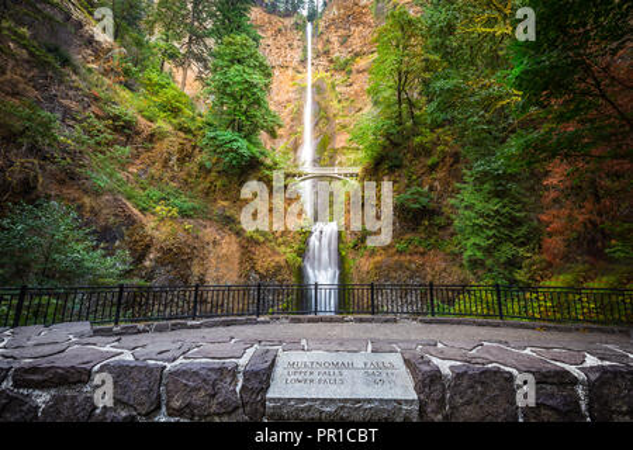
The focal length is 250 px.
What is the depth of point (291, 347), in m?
2.979
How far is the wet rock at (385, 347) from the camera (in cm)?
303.4
